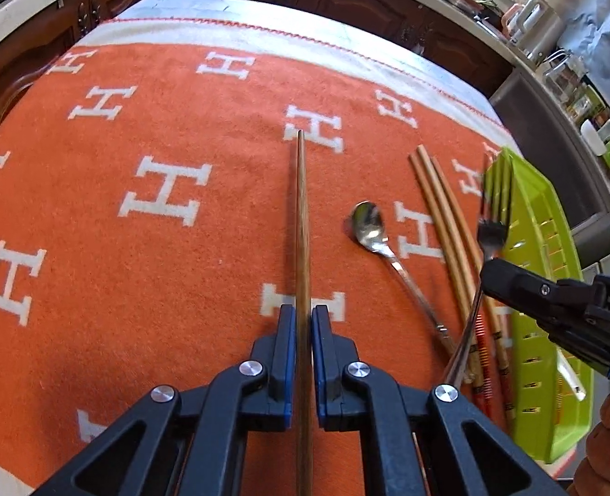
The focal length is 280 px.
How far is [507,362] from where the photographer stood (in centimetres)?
16.6

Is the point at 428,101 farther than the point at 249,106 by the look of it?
Yes

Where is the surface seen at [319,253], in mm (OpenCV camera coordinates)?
(8, 3, 161)

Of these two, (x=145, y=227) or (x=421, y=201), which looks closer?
(x=145, y=227)

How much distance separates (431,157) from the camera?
23.7 centimetres

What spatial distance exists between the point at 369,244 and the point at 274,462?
0.439ft

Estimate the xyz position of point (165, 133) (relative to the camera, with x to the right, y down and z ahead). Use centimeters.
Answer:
(-9.3, -7.7, 16.3)

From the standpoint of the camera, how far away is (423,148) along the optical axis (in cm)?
23.3

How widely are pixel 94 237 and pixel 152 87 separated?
13.6 centimetres

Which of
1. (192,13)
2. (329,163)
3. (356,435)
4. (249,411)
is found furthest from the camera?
(192,13)

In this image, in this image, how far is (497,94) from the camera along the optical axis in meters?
0.717

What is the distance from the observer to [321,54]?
0.879ft

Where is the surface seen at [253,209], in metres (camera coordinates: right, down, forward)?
(-0.029, -0.022, 0.159)

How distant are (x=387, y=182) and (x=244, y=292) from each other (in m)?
0.134

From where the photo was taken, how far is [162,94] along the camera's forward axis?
176 millimetres

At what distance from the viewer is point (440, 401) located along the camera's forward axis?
6.2 cm

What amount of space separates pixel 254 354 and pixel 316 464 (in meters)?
0.079

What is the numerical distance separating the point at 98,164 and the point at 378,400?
0.191 m

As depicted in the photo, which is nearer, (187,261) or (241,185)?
(187,261)

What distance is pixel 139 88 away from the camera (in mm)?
172

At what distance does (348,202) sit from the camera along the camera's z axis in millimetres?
183

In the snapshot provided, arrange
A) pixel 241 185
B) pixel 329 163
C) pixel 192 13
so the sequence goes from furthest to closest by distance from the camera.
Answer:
1. pixel 192 13
2. pixel 329 163
3. pixel 241 185

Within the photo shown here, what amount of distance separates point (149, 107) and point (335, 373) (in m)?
0.208
